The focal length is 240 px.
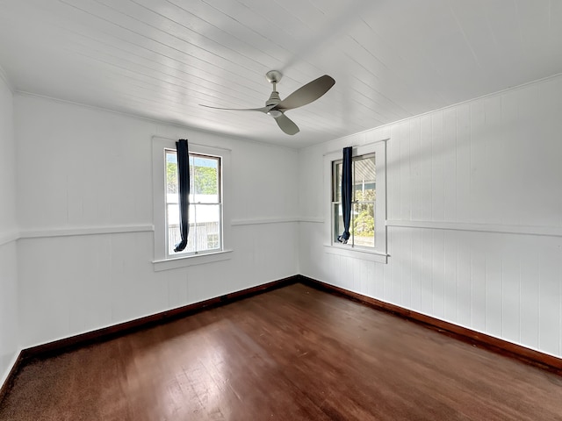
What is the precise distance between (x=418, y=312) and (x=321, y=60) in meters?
3.09

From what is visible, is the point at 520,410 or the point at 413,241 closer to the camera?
the point at 520,410

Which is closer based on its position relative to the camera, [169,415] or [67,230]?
[169,415]

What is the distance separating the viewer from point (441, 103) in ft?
8.52

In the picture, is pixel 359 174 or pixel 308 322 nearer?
pixel 308 322

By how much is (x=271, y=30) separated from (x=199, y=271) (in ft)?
9.97

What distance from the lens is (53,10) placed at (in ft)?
4.26

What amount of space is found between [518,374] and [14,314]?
4.48 metres

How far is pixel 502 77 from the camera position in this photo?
208 centimetres

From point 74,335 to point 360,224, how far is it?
3815 mm

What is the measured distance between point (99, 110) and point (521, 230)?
4.57 meters

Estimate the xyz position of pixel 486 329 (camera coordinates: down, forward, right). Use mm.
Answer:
(1255, 2479, 2171)

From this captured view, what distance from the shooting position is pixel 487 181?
8.10ft

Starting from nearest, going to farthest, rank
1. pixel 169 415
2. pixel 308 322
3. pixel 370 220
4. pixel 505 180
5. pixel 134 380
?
pixel 169 415, pixel 134 380, pixel 505 180, pixel 308 322, pixel 370 220

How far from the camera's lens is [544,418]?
5.22 ft

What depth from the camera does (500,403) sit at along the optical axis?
67.7 inches

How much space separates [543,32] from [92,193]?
4061 mm

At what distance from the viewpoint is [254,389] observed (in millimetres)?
1857

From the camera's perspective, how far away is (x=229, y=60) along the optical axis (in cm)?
179

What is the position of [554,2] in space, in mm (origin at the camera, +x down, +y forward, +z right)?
(-1144, 1289, 1500)

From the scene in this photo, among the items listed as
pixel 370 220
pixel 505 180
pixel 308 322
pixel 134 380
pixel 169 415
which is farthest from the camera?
pixel 370 220

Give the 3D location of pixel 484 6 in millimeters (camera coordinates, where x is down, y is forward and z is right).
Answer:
(-1140, 1312, 1135)

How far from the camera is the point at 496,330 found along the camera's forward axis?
242cm
